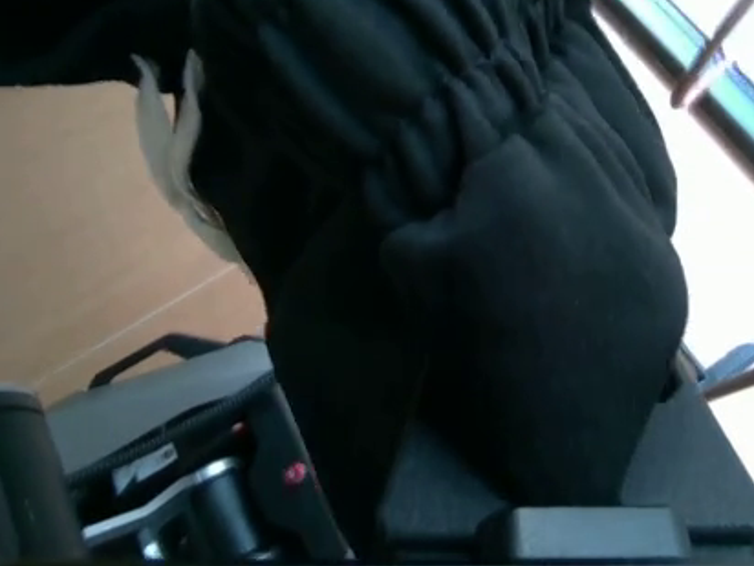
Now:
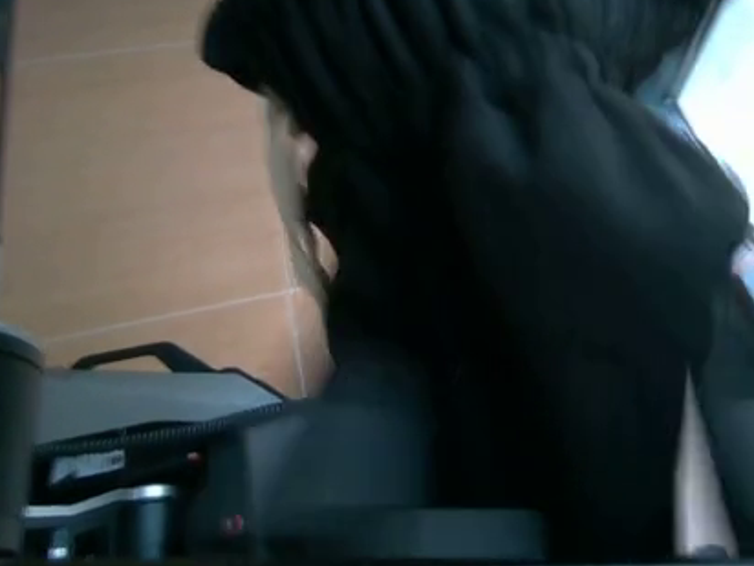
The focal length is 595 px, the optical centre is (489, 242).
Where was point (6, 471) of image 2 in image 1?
[45, 515]
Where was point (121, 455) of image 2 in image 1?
[171, 448]
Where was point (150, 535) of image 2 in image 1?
[228, 505]
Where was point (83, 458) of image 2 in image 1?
[137, 463]
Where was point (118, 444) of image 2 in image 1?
[162, 440]
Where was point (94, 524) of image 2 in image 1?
[171, 515]
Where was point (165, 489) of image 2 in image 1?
[226, 463]
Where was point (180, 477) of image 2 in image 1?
[234, 447]
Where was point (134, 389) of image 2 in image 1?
[158, 385]
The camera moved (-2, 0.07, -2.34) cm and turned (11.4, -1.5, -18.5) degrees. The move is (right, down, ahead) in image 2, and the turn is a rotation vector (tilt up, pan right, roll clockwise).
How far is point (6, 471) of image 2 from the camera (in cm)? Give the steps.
Match in image 1: (45, 515)
Lens distortion: too large to triangulate
Estimated depth ≈ 38.0 cm
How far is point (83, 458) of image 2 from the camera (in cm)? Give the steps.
Match in image 1: (137, 463)
Lens distortion: too large to triangulate
Estimated depth ≈ 83.2 cm
